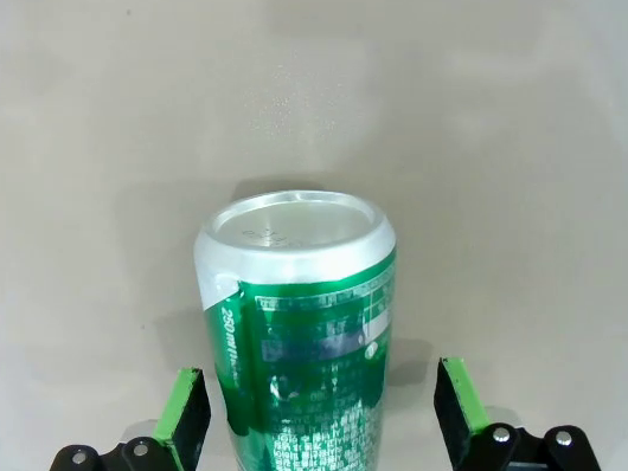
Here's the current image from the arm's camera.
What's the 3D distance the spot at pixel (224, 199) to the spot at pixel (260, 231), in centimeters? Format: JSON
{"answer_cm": 4.2}

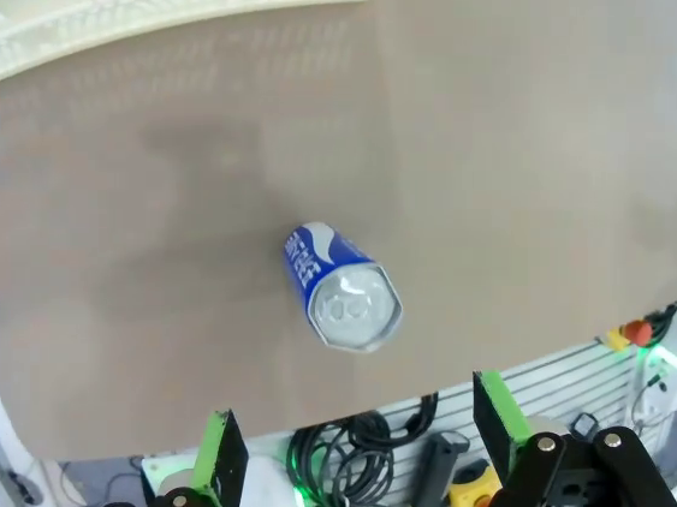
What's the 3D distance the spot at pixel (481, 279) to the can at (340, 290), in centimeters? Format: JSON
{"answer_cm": 22.3}

